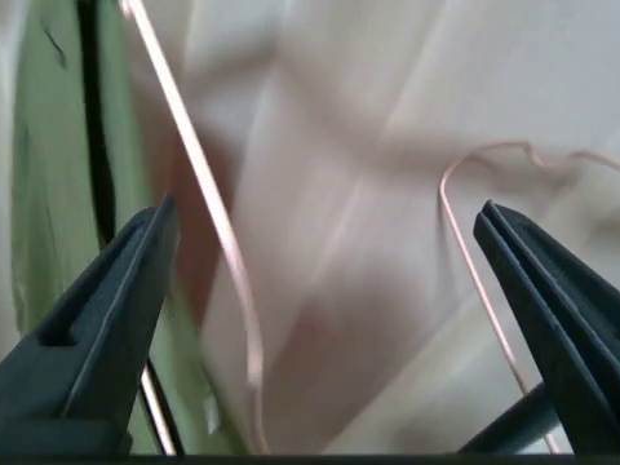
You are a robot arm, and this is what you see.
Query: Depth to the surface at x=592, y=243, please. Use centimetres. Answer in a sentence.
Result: The depth of the surface at x=592, y=243 is 35.6 centimetres.
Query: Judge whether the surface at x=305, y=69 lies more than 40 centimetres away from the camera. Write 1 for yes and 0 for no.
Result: 0
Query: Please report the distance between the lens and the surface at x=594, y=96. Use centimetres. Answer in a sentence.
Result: In this image, the depth of the surface at x=594, y=96 is roughly 27.9 centimetres.
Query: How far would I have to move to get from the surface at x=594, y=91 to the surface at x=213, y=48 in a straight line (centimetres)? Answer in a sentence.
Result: The direct distance between the surface at x=594, y=91 and the surface at x=213, y=48 works out to 25.9 centimetres.
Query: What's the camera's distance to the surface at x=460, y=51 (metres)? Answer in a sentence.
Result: In camera coordinates, the surface at x=460, y=51 has a depth of 0.272 metres.
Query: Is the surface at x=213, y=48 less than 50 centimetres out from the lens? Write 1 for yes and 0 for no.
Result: 1
